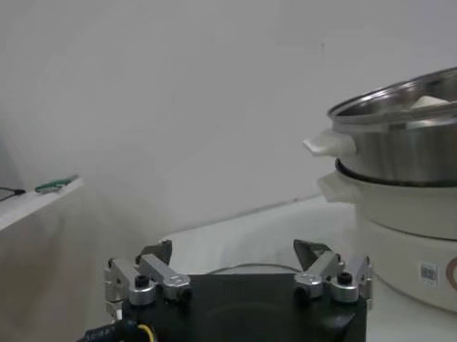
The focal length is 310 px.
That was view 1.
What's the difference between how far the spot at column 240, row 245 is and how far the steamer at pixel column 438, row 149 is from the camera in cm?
About 33.2 centimeters.

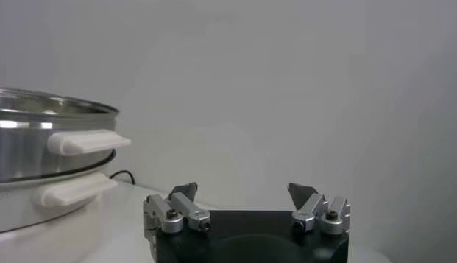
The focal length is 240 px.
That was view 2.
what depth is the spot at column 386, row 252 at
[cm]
About 52.9 centimeters.

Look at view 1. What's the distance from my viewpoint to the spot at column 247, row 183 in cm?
About 73.0 centimeters.

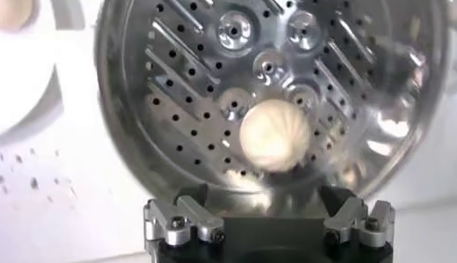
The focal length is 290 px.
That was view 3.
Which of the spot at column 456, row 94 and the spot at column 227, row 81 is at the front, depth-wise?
The spot at column 227, row 81.

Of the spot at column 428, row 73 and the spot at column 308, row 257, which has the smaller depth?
The spot at column 308, row 257.

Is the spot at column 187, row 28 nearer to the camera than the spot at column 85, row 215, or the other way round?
The spot at column 187, row 28.

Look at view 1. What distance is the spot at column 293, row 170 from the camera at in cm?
About 71.5 centimeters.

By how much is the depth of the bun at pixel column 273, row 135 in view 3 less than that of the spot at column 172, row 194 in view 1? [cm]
46.5 centimeters.

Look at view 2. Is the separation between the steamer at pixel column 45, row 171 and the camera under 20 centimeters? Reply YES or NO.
NO.

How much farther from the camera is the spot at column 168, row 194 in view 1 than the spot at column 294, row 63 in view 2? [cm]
21.7 centimeters.

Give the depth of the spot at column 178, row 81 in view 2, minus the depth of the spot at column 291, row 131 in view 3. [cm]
32.4 centimeters.

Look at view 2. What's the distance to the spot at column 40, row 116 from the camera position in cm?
About 25.0 centimeters.

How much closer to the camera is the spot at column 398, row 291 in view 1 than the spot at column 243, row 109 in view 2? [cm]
20.4 centimeters.

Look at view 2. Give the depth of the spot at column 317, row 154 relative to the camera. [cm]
About 53.9 centimeters.

